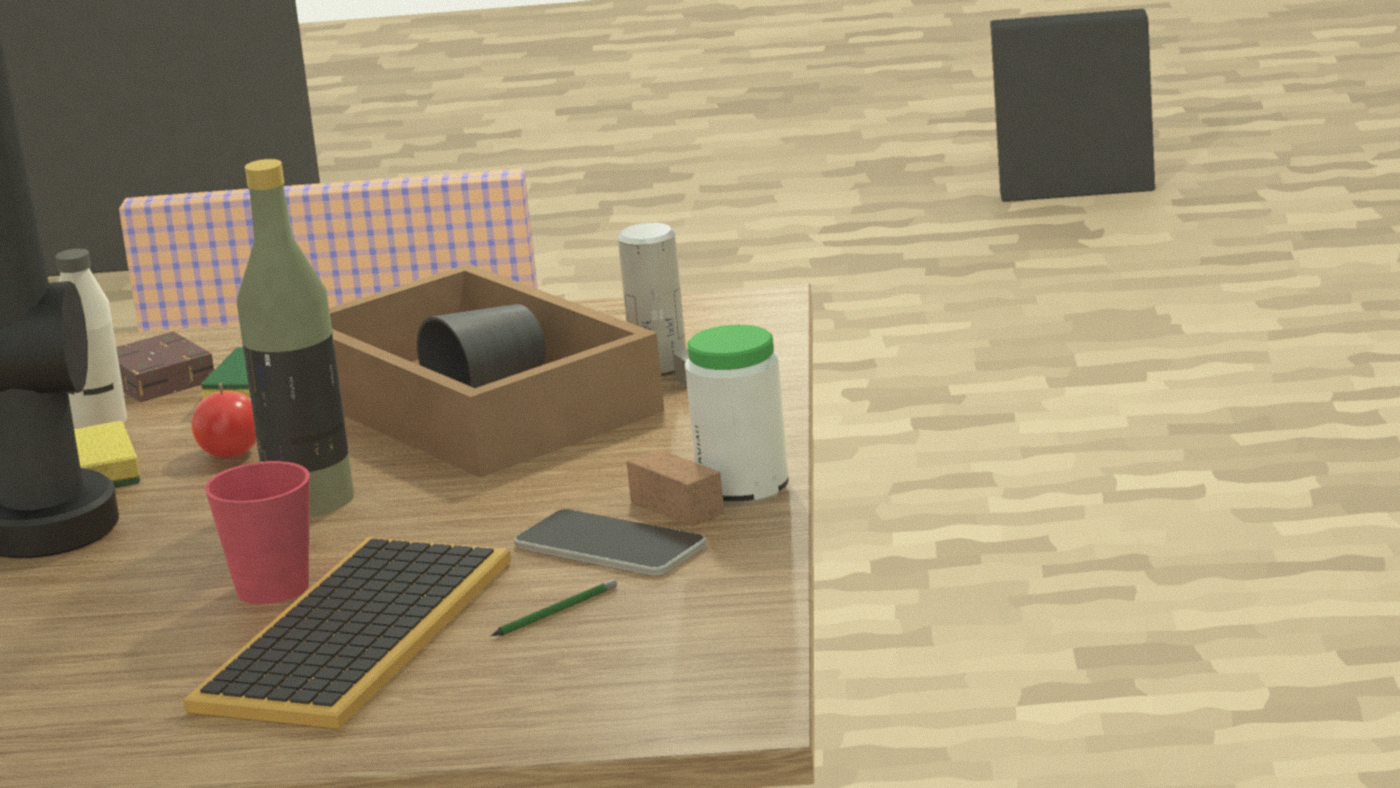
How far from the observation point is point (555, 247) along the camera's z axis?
5824 millimetres

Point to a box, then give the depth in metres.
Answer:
(162, 366), 3.118 metres

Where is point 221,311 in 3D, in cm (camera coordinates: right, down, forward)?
(-68.9, -11.9, 478.9)

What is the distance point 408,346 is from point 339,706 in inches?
29.68

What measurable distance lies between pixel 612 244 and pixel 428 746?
11.339 ft

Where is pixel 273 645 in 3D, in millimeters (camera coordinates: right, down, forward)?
(-327, 193, 2545)

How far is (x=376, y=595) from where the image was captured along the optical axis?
261.6 centimetres

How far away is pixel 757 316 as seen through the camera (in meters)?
3.188

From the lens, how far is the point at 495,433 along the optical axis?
286.5 cm

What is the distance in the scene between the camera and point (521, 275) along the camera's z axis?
15.601 ft

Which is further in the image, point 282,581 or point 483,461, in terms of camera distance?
point 483,461

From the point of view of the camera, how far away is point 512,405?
2869mm

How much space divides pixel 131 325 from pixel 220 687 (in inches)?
127.08

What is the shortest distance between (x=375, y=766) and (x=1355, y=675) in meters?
1.937

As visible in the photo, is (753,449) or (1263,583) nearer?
(753,449)

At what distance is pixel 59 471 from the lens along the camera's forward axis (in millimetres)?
2792

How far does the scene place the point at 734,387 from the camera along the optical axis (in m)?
2.715

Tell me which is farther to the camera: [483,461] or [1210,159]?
[1210,159]

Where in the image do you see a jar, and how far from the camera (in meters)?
(738, 411), 2.722 meters
